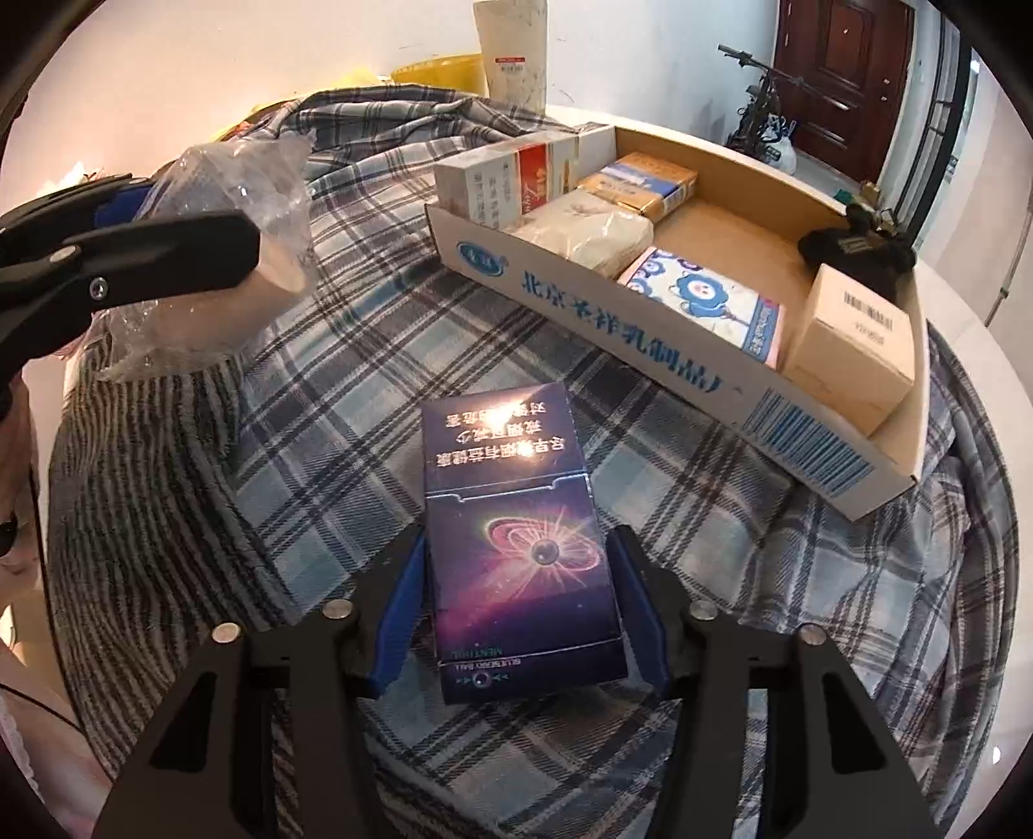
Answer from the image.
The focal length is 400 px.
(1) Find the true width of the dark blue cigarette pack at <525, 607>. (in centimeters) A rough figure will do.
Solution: Somewhere near 5 centimeters.
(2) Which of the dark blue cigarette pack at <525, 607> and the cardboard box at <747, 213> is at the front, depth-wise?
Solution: the dark blue cigarette pack
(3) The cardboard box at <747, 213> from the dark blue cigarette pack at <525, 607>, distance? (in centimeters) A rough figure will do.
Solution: My estimate is 27 centimeters.
